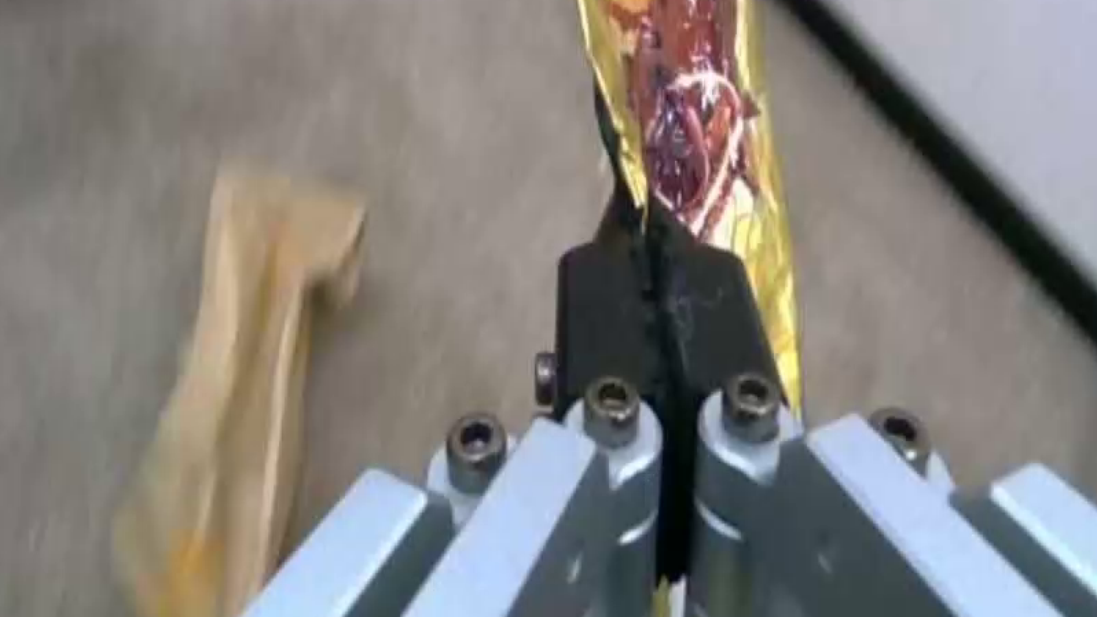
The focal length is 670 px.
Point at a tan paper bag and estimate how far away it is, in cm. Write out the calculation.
Location: (202, 515)
Opposite edges: (169, 400), (298, 438)
Span in the image = √((298 − 169)² + (438 − 400)²) = 134 px
Physical span ≈ 5.6 cm
Distance from the camera = focal length × physical span / span in the image = 670 × 5.6 / 134 = 28.0 cm
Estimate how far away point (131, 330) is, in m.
0.34
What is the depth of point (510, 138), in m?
0.54
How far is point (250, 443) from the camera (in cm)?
27.9
